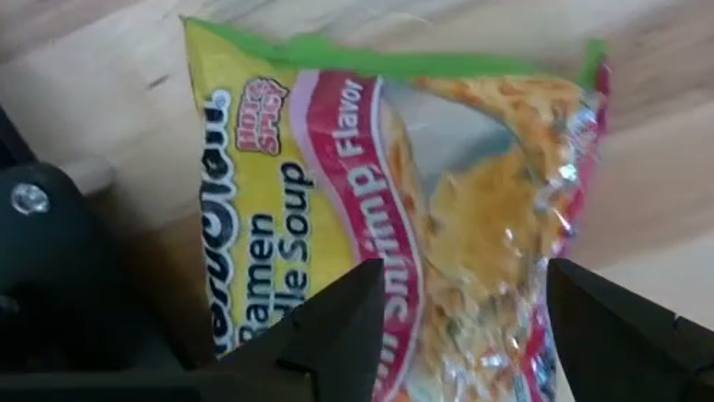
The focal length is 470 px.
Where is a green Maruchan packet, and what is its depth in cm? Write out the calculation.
Position in the image: (405, 158)
Endpoints: (203, 230), (565, 253)
Apparent size = sqrt((565 - 203)^2 + (253 - 230)^2) = 363 px
Physical size: about 9.0 cm
Distance from the camera = focal length * physical size / apparent size = 470 * 9.0 / 363 = 11.7 cm
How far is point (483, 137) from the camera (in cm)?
10.6
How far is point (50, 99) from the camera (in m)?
0.13
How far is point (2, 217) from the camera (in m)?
0.13
